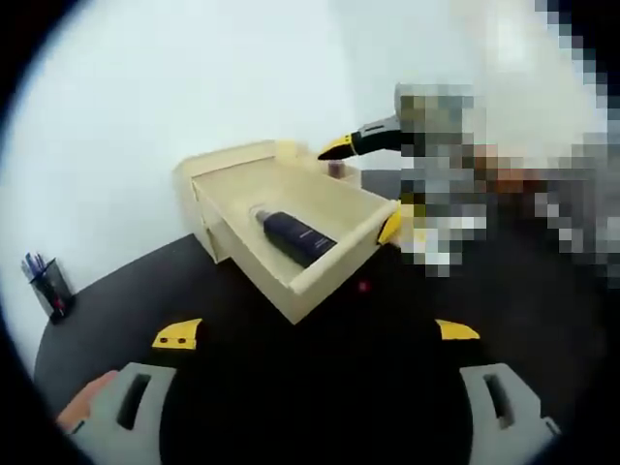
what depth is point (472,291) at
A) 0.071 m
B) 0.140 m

B

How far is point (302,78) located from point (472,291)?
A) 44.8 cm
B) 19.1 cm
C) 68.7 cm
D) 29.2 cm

C

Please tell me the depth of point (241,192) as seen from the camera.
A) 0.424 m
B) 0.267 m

B

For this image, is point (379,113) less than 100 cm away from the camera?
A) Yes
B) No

A

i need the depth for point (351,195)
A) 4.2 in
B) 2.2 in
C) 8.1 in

C

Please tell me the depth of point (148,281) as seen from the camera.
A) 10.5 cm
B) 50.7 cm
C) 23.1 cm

C

